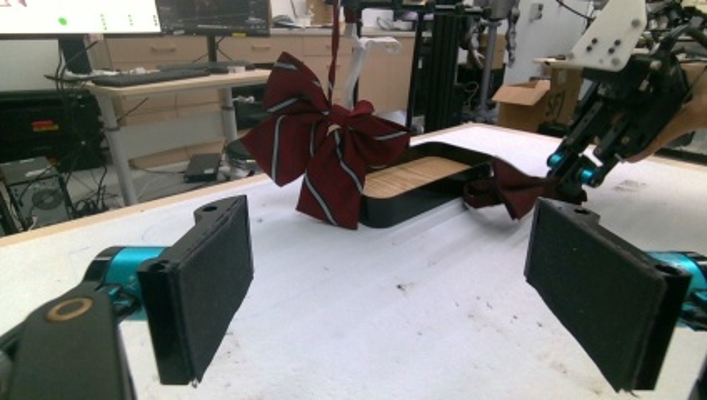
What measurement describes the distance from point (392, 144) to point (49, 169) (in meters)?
1.560

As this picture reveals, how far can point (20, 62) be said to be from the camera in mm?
2139

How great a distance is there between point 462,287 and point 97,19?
164.4 cm

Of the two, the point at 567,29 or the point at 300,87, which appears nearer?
the point at 300,87

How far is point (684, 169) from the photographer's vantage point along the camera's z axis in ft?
1.599

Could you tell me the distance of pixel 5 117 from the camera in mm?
1992

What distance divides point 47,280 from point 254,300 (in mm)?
154

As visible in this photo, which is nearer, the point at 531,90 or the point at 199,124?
the point at 199,124

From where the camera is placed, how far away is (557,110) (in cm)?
224.5

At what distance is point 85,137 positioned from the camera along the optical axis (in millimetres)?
2161

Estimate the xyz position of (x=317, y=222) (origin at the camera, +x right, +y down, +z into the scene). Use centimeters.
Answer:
(-3.4, 2.1, 34.1)

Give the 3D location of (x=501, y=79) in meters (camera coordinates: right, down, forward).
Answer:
(1.481, -1.219, 3.630)

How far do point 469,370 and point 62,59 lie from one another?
181.0cm

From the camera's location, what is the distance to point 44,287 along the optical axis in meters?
0.250

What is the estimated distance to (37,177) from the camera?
1.274 metres

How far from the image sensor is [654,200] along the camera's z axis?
39.1 cm
